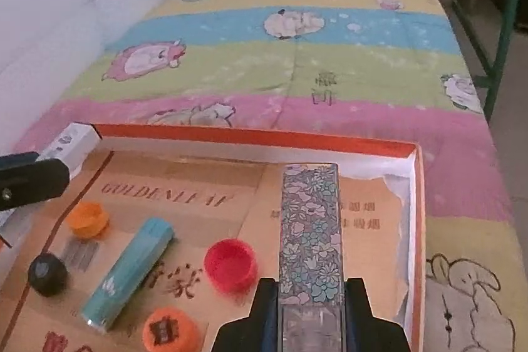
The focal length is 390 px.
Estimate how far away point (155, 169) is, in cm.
29.4
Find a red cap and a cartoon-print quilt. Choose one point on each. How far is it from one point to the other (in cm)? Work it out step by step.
Red cap: at (232, 268), depth ≈ 21.7 cm
Cartoon-print quilt: at (360, 61), depth ≈ 40.4 cm
Offset in the image plane ≈ 20.9 cm
Depth offset = 40.4 − 21.7 = 18.7 cm
Straight-line distance = √(offset in the image plane² + depth offset²) = √(20.9² + 18.7²) = 28.0 cm
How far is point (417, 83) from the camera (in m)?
0.372
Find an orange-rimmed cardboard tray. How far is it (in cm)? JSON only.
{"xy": [214, 183], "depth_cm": 28.0}
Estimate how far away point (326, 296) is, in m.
0.109
